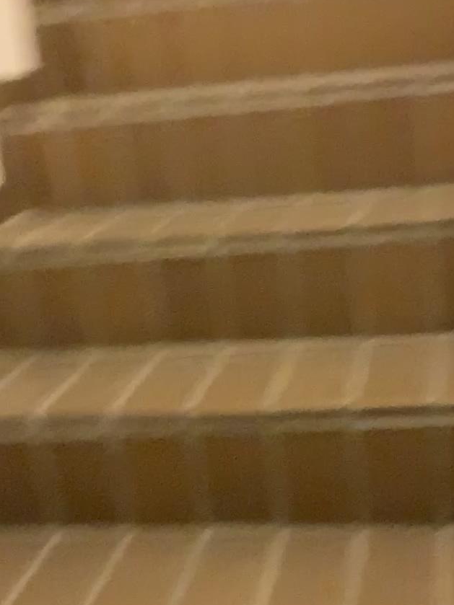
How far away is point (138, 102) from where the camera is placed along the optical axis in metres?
2.04

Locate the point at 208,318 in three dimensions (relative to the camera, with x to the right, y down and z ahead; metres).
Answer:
(-0.03, 0.02, 1.77)

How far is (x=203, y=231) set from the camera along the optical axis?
178cm

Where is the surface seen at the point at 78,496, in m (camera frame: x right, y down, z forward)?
(-0.20, 0.27, 1.59)

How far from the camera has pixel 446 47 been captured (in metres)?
2.08

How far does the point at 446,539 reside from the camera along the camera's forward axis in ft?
4.72

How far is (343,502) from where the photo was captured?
1.51 m

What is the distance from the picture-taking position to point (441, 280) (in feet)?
5.58

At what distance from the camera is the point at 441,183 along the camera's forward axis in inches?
75.0

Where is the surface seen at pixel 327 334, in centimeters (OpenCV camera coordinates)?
(15, 5, 174)

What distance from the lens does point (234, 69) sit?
7.26 ft

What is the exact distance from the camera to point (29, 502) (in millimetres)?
1603
